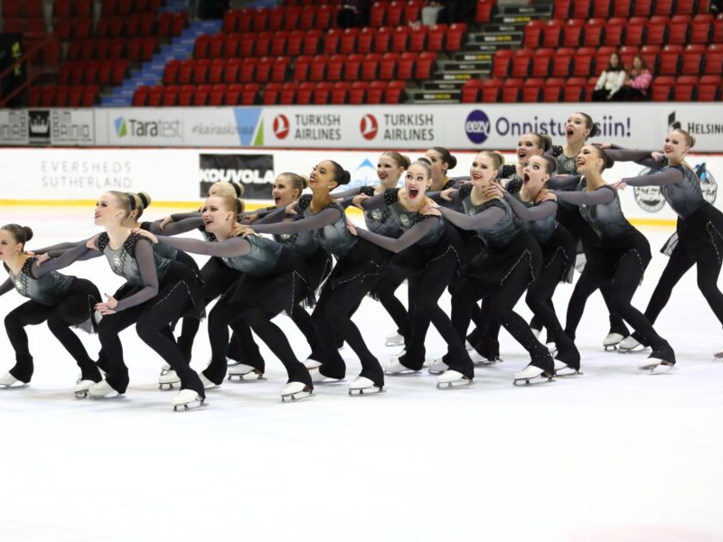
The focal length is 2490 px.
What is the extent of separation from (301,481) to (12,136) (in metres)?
37.5

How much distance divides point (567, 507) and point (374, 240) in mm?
4774

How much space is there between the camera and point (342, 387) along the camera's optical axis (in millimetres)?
14773

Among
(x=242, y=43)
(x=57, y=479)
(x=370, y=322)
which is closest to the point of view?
(x=57, y=479)

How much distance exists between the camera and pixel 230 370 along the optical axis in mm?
15429

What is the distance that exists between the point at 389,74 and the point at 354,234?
29.2m

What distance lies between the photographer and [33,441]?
11.9 metres

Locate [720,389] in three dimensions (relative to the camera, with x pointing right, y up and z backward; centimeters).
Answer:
(208, -69, -1443)

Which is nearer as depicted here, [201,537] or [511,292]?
[201,537]

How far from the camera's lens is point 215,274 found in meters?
14.9

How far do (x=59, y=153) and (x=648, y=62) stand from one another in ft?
32.2

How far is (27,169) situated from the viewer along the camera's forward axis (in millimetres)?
41057

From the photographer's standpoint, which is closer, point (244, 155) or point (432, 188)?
point (432, 188)

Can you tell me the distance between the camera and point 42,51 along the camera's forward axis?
54.4m

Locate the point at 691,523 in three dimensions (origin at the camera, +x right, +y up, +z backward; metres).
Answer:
(1.21, -0.93, -9.15)

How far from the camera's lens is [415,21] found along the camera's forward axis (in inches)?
1778

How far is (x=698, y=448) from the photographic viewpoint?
11.5 metres

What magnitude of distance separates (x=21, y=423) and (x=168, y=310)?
1.17 m

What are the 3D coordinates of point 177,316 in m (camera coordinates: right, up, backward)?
(-1.01, -0.25, -13.64)

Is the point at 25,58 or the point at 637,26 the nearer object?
the point at 637,26

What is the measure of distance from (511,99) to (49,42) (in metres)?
17.1

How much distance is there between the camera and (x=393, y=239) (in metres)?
14.3

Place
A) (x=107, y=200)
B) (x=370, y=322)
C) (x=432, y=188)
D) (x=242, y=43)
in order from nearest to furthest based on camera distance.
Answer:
(x=107, y=200), (x=432, y=188), (x=370, y=322), (x=242, y=43)
